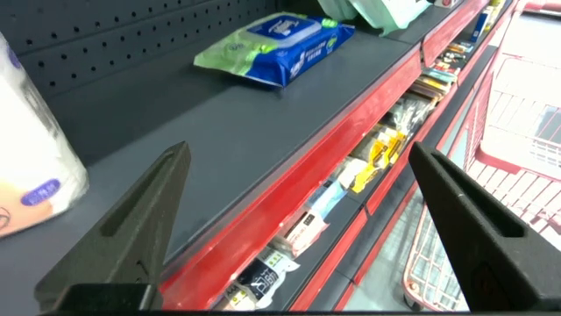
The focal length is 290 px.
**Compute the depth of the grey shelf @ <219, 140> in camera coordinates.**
approx. 28.3 cm

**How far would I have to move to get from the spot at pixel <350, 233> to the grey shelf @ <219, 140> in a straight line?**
approx. 53.8 cm

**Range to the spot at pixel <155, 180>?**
approx. 10.0 cm

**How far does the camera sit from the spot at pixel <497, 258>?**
approx. 7.4 cm

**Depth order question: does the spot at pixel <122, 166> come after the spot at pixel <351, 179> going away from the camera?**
no

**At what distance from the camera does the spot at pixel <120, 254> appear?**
approx. 7.2 cm

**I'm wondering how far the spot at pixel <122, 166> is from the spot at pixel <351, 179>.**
approx. 62.6 cm

